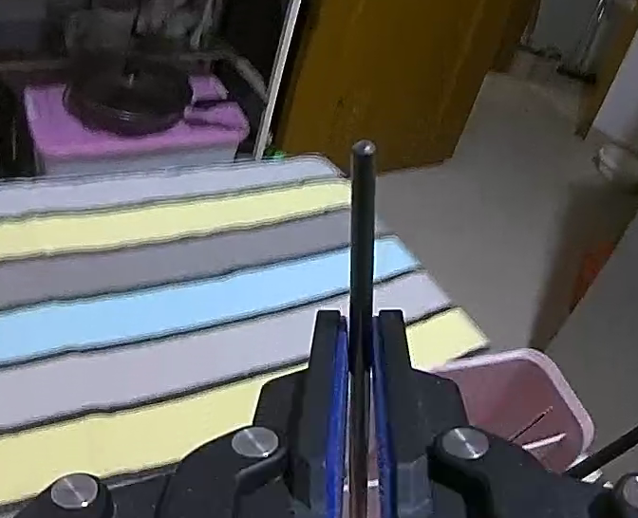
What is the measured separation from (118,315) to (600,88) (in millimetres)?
2979

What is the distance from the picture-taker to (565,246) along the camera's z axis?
2.010 meters

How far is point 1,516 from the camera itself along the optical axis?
28.7 centimetres

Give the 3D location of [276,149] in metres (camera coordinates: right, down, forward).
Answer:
(-0.126, -0.319, 1.691)

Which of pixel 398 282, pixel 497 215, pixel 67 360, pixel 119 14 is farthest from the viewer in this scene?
pixel 497 215

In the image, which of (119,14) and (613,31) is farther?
(613,31)

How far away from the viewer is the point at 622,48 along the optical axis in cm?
256.1

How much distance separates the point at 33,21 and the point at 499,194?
1.729m

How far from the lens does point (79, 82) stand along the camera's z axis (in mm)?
1287

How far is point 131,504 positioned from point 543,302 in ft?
5.952

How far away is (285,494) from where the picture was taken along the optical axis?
7.9 centimetres

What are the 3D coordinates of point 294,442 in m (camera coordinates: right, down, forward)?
(-0.004, 0.028, 0.085)

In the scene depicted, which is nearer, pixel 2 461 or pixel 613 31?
pixel 2 461

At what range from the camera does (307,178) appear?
0.633m

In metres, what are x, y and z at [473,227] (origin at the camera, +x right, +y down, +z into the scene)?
(0.526, -0.103, 1.947)

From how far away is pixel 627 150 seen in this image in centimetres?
269.0

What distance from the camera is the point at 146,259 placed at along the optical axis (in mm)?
481

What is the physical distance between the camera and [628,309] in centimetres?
110.5

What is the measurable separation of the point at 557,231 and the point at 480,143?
59.0 centimetres

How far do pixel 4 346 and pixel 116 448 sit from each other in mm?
114

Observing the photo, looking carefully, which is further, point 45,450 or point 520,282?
point 520,282

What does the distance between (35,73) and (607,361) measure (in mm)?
1540

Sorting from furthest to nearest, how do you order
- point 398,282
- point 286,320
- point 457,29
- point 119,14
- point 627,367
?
point 457,29
point 119,14
point 627,367
point 398,282
point 286,320
